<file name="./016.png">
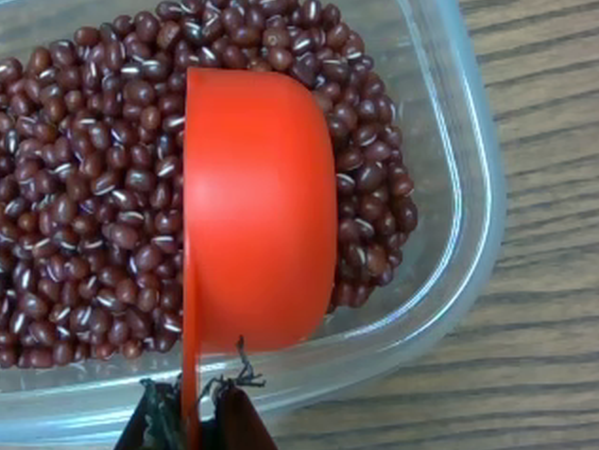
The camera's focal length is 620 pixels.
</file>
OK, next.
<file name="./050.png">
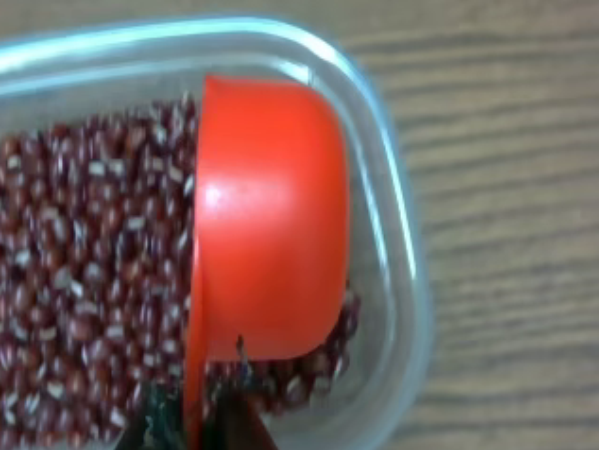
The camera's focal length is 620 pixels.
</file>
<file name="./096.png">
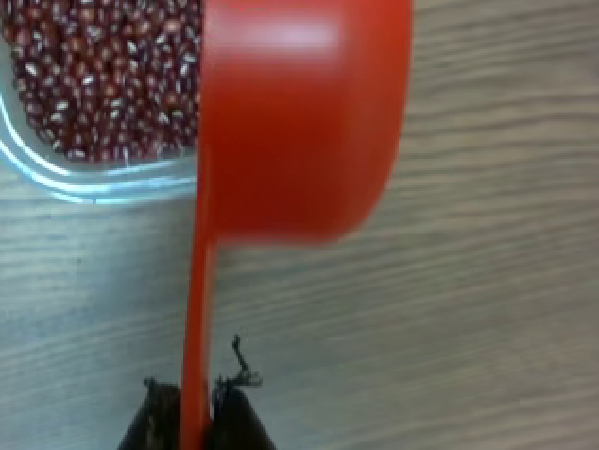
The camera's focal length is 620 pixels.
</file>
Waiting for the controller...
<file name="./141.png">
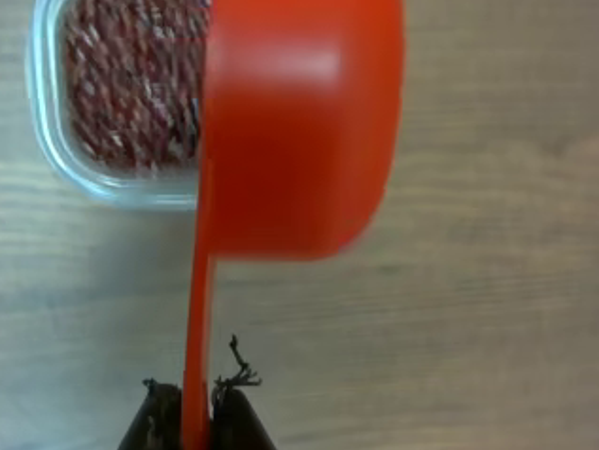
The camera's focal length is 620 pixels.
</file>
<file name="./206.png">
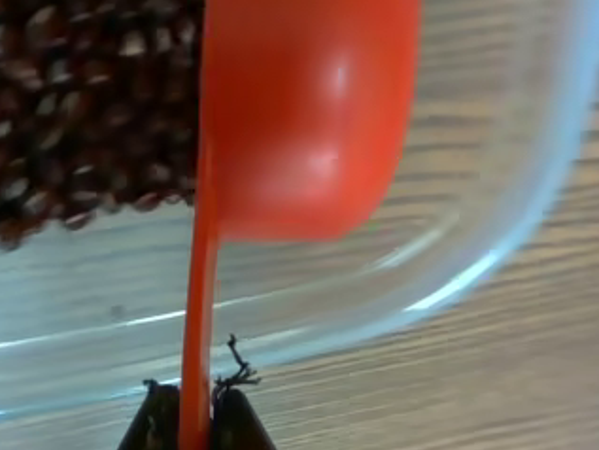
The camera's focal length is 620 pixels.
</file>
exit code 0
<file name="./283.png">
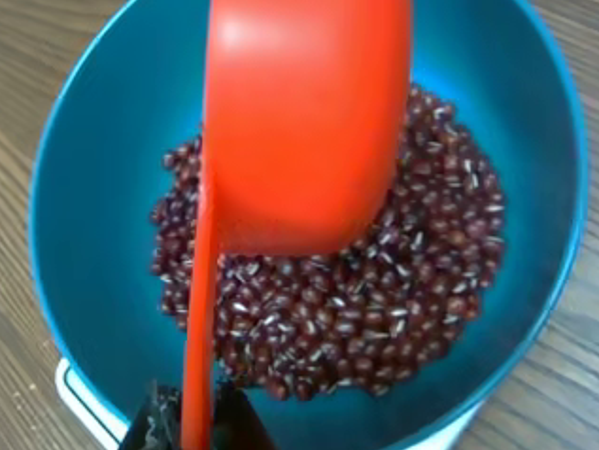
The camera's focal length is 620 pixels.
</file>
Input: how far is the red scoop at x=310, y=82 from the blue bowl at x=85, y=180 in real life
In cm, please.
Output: approximately 14.7 cm
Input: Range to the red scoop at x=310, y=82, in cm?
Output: approximately 9.2 cm
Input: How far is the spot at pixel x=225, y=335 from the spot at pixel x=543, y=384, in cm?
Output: approximately 11.6 cm
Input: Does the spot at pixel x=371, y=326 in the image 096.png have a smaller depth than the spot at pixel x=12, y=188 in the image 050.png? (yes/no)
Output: no
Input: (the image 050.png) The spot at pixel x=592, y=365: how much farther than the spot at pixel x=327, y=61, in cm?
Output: approximately 6.9 cm
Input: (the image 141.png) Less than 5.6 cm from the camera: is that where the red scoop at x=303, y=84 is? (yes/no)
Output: no
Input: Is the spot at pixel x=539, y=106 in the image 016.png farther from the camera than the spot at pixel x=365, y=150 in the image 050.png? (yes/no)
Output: yes
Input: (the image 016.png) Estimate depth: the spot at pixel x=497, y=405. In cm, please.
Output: approximately 20.0 cm
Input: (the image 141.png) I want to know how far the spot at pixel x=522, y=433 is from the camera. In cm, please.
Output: approximately 41.9 cm
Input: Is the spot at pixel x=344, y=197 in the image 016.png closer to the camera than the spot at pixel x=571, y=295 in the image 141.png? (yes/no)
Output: yes
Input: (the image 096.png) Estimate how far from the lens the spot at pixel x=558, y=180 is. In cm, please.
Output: approximately 33.0 cm
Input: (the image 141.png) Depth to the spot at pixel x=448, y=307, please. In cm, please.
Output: approximately 39.2 cm
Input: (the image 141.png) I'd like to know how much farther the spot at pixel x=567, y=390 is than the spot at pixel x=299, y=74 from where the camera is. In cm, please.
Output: approximately 33.2 cm
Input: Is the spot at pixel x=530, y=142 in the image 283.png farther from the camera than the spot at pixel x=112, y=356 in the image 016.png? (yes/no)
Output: yes
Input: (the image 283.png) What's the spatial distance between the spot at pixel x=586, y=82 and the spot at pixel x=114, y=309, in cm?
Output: approximately 20.5 cm
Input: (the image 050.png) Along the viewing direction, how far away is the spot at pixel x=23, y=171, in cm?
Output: approximately 17.0 cm
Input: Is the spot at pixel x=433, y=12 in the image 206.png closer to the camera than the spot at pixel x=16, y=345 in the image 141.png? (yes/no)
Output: yes
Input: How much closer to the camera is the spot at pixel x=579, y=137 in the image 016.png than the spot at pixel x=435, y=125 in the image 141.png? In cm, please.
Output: 16.2 cm
